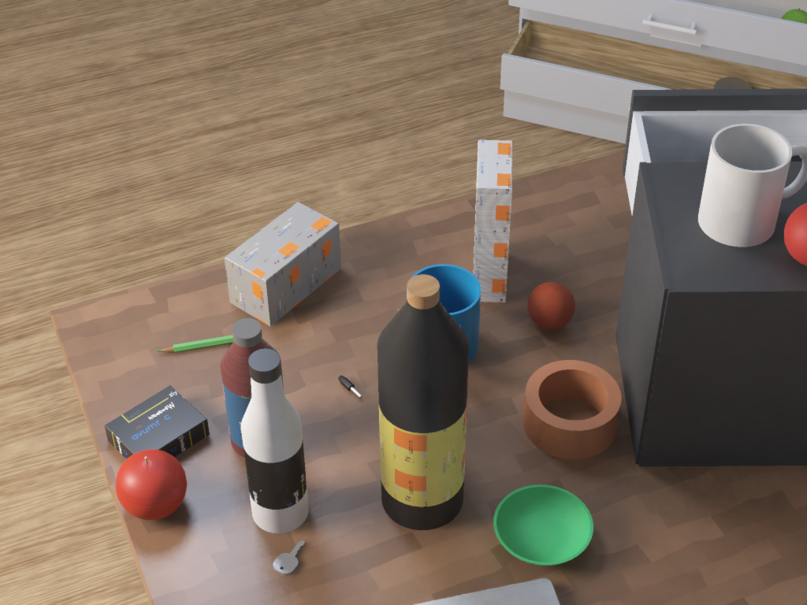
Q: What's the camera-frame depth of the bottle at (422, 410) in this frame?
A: Roughly 1.4 m.
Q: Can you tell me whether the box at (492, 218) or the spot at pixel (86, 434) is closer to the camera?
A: The box at (492, 218).
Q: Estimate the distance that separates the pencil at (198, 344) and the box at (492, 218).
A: Roughly 0.4 m.
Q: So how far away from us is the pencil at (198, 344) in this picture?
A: Roughly 1.7 m.
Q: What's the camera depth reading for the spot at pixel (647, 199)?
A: Roughly 1.5 m.
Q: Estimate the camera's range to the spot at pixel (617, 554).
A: Roughly 1.5 m.
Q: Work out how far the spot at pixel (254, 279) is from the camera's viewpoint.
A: Roughly 1.7 m.
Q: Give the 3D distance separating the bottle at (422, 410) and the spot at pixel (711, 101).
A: Roughly 0.5 m.
